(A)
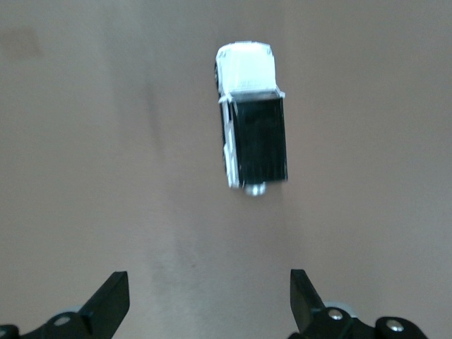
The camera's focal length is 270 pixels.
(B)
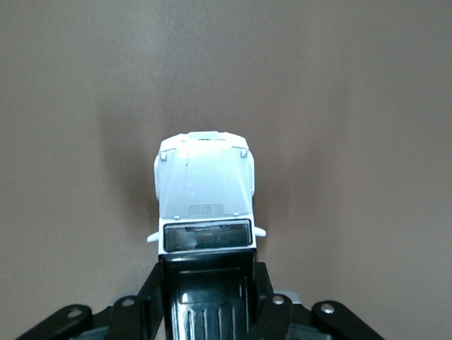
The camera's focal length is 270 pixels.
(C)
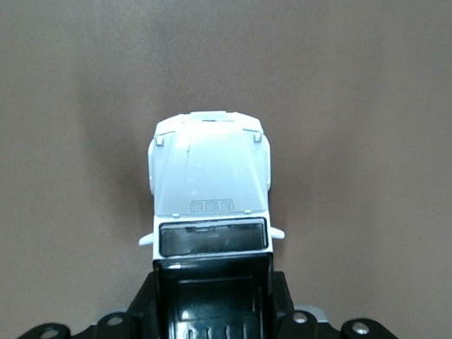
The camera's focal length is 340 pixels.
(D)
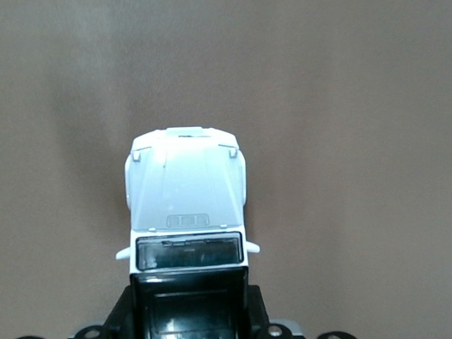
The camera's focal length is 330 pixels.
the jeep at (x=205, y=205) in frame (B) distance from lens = 124 mm
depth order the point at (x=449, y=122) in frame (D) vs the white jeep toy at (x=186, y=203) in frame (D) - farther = The point at (x=449, y=122) in frame (D)
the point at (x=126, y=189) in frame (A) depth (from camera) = 258 mm
